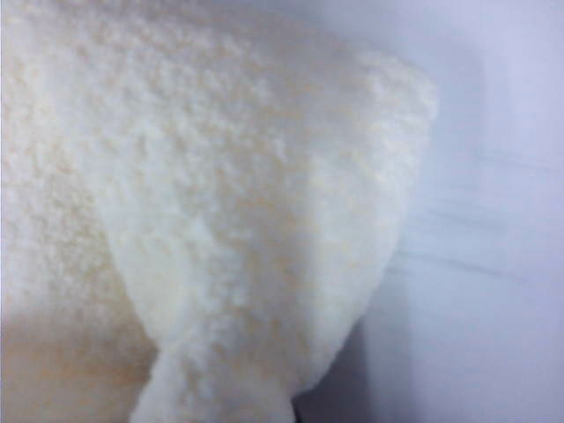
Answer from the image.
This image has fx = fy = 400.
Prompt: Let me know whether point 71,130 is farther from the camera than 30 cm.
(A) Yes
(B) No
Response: (B)

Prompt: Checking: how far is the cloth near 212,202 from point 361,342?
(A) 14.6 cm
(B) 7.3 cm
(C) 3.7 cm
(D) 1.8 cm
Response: (B)

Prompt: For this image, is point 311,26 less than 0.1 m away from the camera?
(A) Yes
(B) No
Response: (B)

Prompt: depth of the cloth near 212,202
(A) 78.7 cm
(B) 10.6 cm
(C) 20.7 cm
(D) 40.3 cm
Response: (B)

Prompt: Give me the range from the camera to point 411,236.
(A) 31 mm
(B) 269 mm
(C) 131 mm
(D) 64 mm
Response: (C)

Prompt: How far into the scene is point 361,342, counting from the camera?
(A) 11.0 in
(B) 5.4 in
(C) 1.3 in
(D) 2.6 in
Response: (B)

